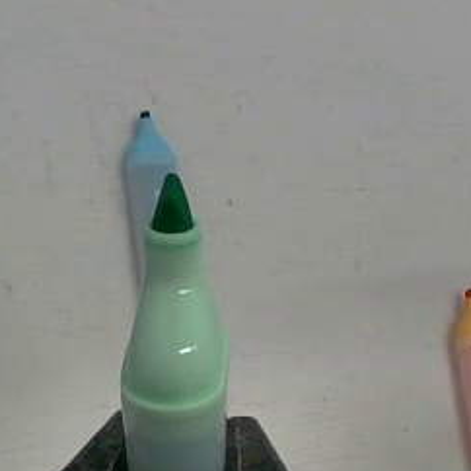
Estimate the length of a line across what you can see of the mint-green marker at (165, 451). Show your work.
Actual size ~ 1.4 cm
Edge pixels: (127, 451), (224, 451)
Size in pixels = 224 - 127 = 97 px
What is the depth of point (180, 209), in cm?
9.4
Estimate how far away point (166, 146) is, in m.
0.358
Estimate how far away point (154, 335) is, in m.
0.098
